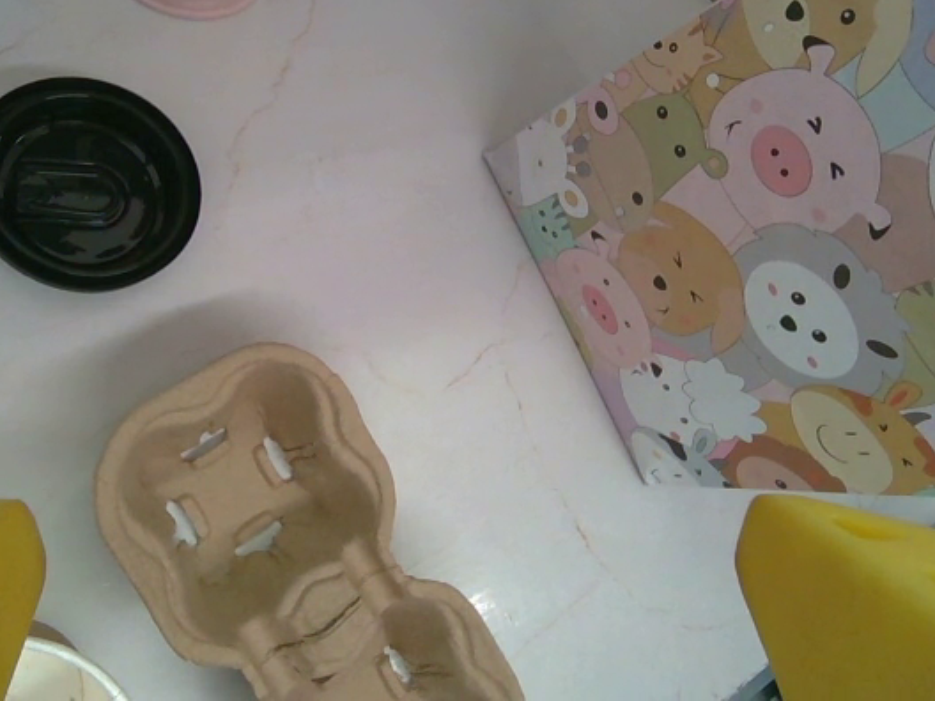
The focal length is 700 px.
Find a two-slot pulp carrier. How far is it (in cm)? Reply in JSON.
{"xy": [287, 524], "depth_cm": 29.9}
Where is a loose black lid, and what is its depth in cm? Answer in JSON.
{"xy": [80, 181], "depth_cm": 29.1}
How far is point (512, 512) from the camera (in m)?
0.352
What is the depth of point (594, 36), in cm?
45.6
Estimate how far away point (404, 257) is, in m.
0.359
